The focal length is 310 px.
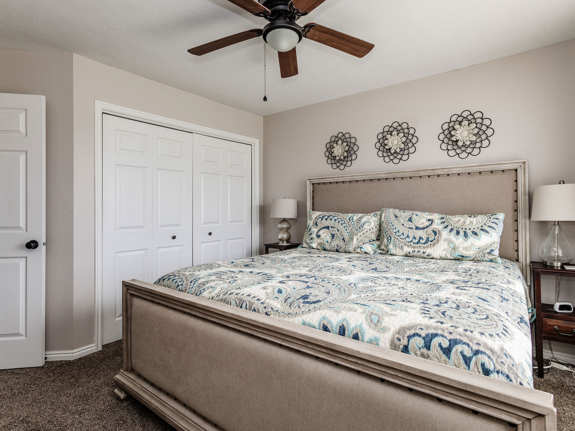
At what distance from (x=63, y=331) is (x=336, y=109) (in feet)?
10.8

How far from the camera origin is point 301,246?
10.4 feet

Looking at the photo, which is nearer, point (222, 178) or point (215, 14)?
point (215, 14)

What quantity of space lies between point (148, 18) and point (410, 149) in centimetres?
242

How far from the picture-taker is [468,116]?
272 cm

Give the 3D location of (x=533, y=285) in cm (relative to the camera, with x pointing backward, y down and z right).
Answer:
(-241, 54, 192)

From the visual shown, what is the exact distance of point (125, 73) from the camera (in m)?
2.87

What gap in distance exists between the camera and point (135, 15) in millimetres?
2072

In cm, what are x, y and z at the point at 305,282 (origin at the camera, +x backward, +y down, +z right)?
(-153, 33, 9)

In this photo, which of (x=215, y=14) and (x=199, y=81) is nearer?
(x=215, y=14)

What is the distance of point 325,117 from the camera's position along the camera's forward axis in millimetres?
3641

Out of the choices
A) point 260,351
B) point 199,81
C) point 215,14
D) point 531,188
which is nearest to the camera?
point 260,351

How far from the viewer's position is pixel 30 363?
235 cm

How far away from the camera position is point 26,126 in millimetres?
2337

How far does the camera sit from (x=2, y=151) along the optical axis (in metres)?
2.32

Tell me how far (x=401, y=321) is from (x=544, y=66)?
8.52 ft

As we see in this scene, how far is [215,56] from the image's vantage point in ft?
8.46

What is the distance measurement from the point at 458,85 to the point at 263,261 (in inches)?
91.5

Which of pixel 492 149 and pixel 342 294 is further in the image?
pixel 492 149

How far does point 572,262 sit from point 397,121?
6.05ft

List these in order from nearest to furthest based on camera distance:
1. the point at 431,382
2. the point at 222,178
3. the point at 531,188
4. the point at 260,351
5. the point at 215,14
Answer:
1. the point at 431,382
2. the point at 260,351
3. the point at 215,14
4. the point at 531,188
5. the point at 222,178

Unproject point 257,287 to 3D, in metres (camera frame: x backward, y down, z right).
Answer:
(-1.44, 0.33, -0.14)

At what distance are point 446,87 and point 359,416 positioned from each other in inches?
113
